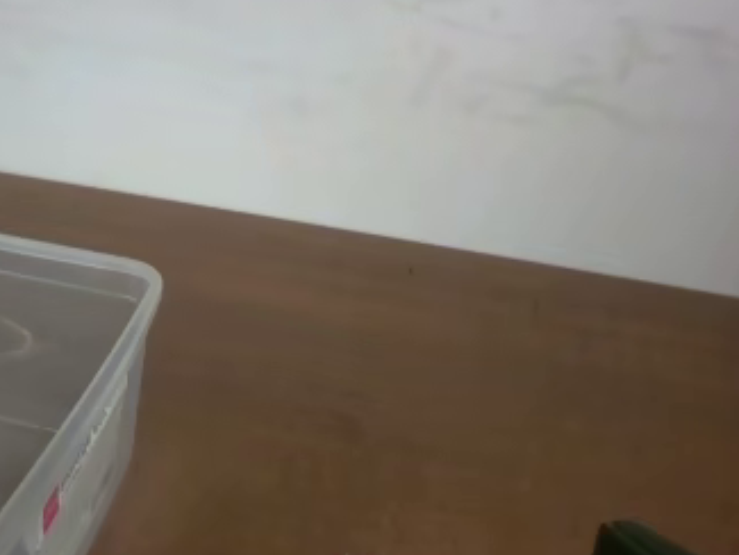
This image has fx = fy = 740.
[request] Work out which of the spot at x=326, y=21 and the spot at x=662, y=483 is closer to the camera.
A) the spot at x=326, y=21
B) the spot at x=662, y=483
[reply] B
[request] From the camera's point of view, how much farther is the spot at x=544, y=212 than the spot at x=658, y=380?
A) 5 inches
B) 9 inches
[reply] A
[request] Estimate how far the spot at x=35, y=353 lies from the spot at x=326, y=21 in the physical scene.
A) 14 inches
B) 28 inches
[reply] A
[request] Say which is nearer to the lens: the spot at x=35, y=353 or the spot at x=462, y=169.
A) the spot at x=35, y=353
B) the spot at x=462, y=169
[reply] A
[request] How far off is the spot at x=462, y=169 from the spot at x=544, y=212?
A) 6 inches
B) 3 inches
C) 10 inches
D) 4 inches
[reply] B
